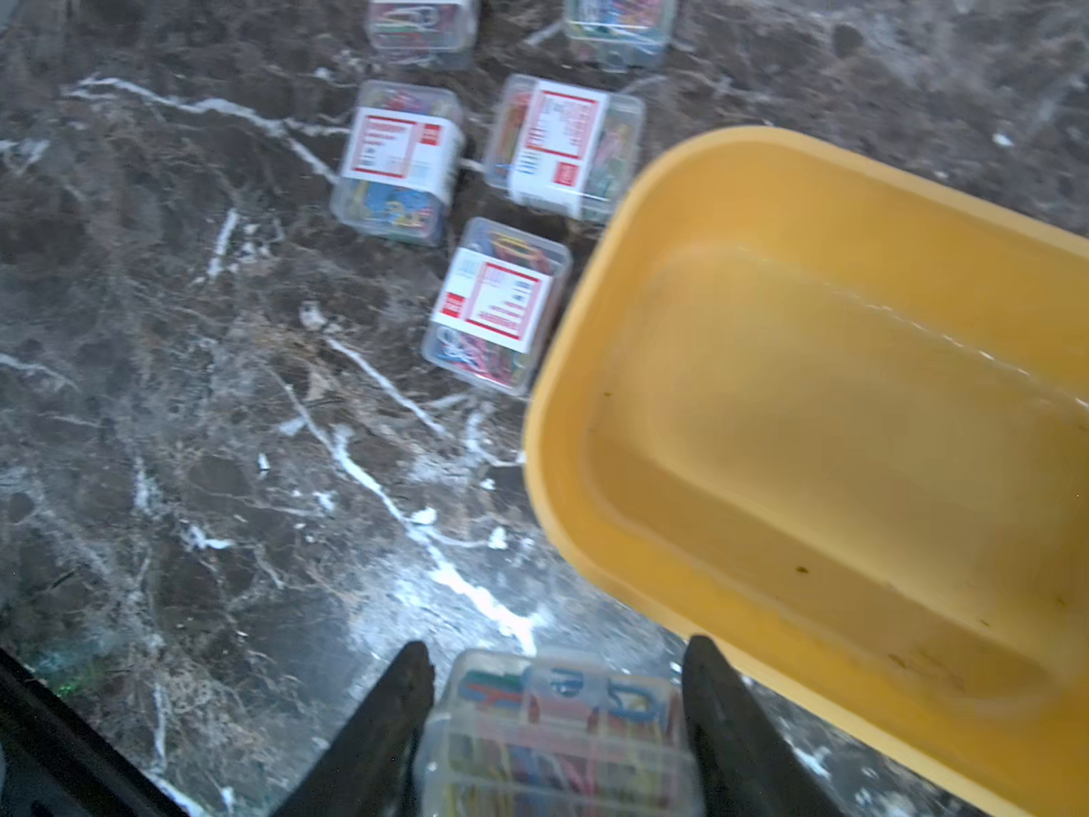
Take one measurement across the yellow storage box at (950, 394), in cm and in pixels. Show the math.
Actual span ≈ 16.7 cm
Opposite edges: (829, 722), (1018, 214)
Apparent span = sqrt((1018 - 829)^2 + (722 - 214)^2) = 542 px
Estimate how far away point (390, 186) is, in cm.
22.5
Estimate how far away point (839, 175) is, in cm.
16.2
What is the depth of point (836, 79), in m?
0.23
